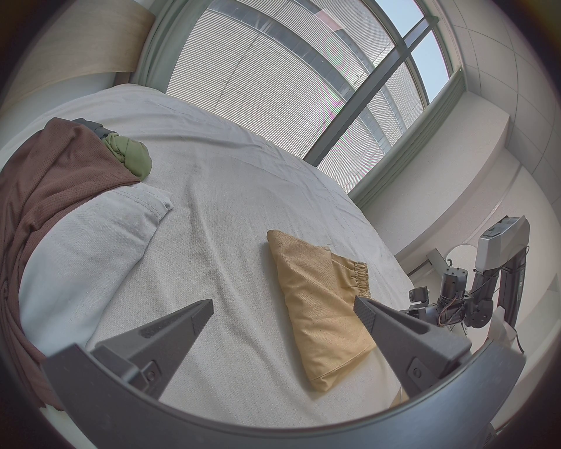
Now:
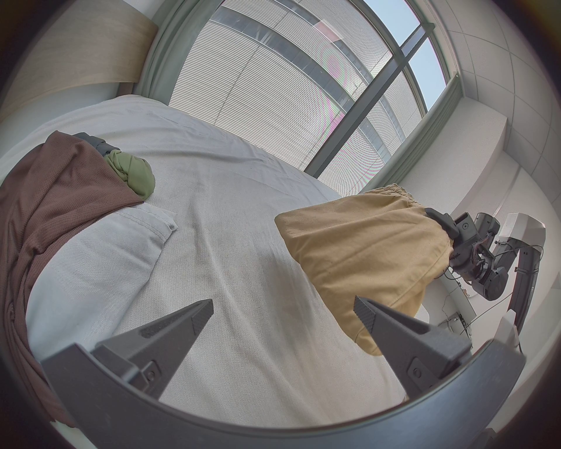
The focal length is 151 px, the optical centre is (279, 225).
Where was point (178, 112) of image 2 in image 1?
[175, 100]
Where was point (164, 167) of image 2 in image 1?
[161, 151]
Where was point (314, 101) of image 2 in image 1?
[314, 90]
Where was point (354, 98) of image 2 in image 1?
[355, 88]
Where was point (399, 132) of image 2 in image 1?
[400, 123]
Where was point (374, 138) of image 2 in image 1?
[375, 129]
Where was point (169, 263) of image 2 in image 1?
[164, 241]
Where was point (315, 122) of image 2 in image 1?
[314, 111]
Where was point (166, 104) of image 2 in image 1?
[164, 92]
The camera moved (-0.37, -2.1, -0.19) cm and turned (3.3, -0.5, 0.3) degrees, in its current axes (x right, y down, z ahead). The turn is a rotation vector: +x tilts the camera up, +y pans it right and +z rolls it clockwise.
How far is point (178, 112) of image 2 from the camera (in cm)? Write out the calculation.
Same point in image 1: (175, 100)
Lens distortion: too large to triangulate
Depth by eye ≈ 65.5 cm
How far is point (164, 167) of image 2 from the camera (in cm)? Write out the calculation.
Same point in image 1: (161, 151)
Lens distortion: too large to triangulate
Depth by eye ≈ 29.9 cm
